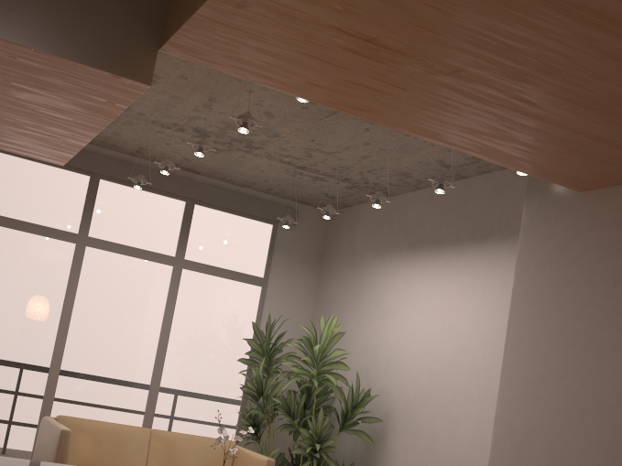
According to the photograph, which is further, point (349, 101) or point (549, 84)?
point (349, 101)

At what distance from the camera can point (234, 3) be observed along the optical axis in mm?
3130

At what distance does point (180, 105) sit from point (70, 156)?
133 centimetres

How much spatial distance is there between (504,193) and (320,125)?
5.14 feet

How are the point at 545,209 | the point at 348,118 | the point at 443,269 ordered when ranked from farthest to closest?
1. the point at 443,269
2. the point at 348,118
3. the point at 545,209

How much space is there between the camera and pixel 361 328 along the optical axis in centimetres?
795

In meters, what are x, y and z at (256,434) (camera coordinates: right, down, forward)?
(-0.53, 1.97, 7.82)

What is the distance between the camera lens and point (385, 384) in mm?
7350

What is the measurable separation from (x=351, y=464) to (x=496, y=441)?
258cm

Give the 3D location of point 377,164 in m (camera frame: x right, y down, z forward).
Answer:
(0.57, -0.59, 7.05)

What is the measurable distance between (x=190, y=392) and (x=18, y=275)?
2.09 metres

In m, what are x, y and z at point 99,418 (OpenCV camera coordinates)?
(-2.07, 1.82, 7.71)

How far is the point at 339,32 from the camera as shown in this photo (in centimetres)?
325

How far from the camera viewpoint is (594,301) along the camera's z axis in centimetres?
453

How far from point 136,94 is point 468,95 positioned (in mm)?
1524

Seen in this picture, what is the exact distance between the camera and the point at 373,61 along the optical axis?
3.47m

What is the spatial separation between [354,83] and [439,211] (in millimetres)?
3693

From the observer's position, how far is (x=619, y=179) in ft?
14.8

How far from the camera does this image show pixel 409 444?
6828 mm

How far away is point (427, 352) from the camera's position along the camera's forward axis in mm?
6924

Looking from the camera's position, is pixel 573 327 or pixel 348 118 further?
pixel 348 118

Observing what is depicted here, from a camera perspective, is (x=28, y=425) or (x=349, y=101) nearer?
(x=349, y=101)

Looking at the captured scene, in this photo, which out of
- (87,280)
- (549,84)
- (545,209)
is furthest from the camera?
(87,280)
